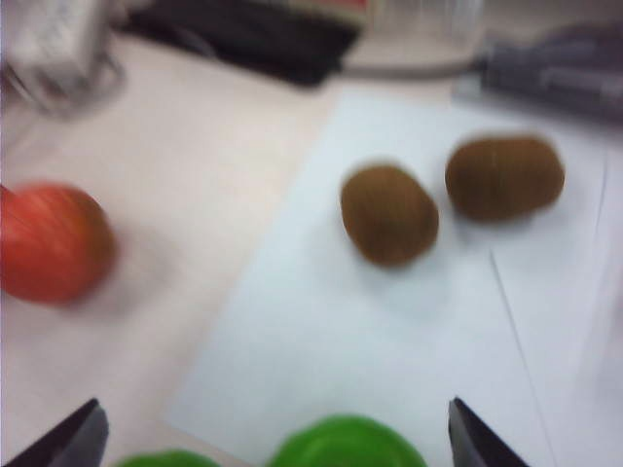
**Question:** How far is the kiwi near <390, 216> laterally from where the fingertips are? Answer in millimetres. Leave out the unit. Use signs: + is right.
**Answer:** 49

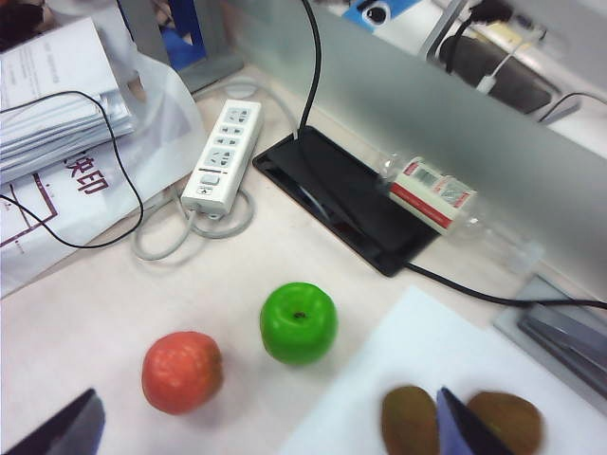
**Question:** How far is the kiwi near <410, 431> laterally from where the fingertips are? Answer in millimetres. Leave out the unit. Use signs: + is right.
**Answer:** 92

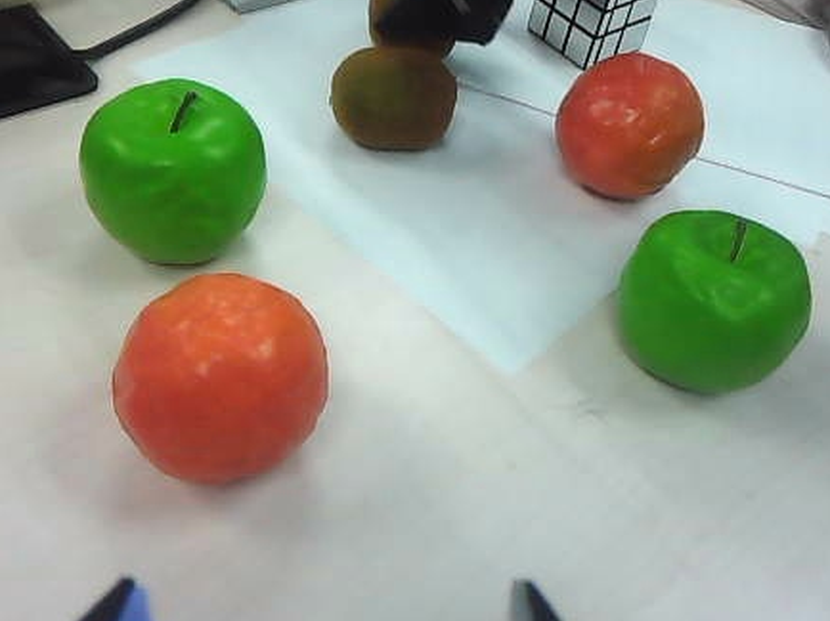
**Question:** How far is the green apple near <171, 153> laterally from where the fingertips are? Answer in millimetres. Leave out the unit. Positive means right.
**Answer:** -94

